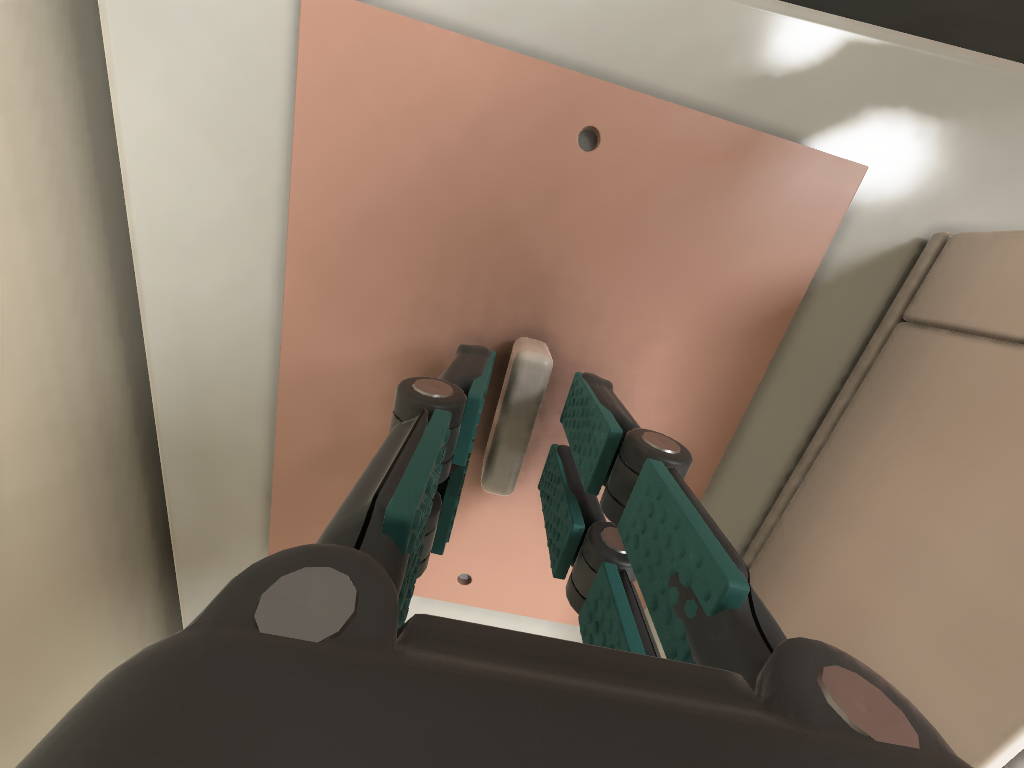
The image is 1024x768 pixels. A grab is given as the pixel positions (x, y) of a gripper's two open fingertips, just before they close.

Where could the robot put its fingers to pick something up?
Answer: [[470, 397], [557, 417]]

